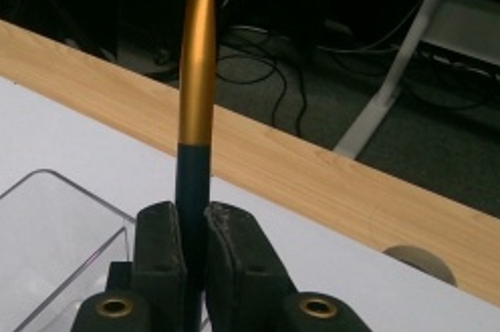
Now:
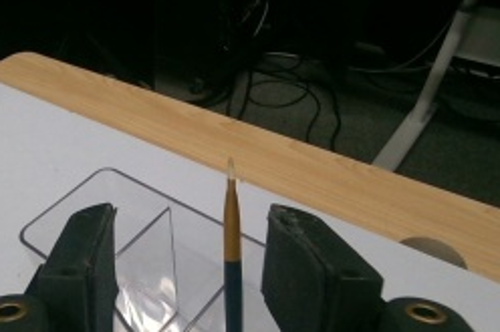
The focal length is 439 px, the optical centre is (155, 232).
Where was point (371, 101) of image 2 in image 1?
[337, 82]
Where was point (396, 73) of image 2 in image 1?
[362, 54]
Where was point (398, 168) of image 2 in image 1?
[360, 152]
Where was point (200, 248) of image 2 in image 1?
hidden
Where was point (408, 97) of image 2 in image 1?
[372, 80]
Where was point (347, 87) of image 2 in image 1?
[314, 66]
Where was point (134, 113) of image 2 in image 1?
[90, 88]
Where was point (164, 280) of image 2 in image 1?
hidden
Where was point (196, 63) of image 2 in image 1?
[162, 32]
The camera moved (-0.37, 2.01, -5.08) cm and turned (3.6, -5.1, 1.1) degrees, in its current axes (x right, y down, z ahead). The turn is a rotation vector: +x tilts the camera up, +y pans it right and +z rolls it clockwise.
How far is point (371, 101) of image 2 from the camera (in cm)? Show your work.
In image 1: (337, 82)
Lens distortion: small
With the camera's turn undone = (337, 82) rotated by (-3.6, 5.1, -1.1) degrees = (378, 103)
Parallax in x = 378 - 371 = 7 px, too small to triangulate
Depth ~ 165.5 cm
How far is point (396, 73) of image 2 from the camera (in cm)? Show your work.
In image 1: (362, 54)
Lens distortion: small
With the camera's turn undone = (362, 54) rotated by (-3.6, 5.1, -1.1) degrees = (403, 74)
Parallax in x = 403 - 396 = 7 px, too small to triangulate
Depth ~ 173.9 cm
